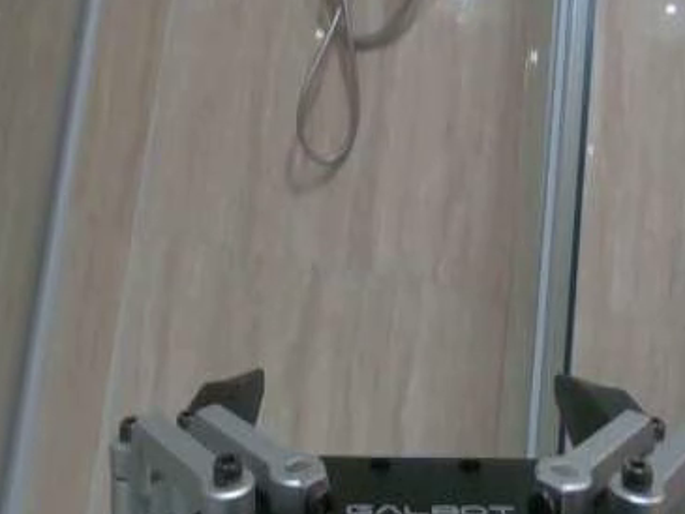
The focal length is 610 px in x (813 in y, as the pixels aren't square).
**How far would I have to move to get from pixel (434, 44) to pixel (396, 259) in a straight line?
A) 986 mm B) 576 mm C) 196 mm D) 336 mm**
D)

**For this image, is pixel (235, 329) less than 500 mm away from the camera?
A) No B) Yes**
A)

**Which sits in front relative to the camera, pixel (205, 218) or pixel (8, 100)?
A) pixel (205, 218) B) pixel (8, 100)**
B)

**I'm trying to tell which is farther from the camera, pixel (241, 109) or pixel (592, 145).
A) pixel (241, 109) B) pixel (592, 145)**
A)

